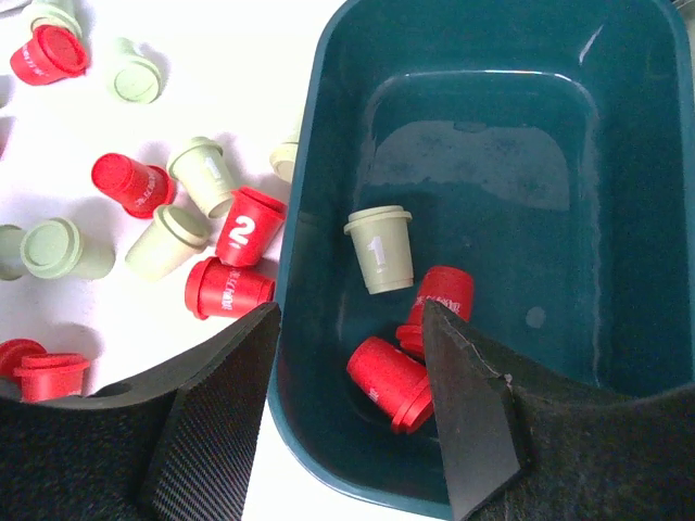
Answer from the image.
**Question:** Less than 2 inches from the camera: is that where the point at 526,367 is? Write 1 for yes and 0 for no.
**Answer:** 0

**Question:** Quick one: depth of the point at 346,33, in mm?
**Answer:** 219

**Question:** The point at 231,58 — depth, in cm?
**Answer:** 30.0

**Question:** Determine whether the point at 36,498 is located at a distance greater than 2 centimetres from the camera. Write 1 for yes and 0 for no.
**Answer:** 1

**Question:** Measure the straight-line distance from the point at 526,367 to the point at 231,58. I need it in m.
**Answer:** 0.295

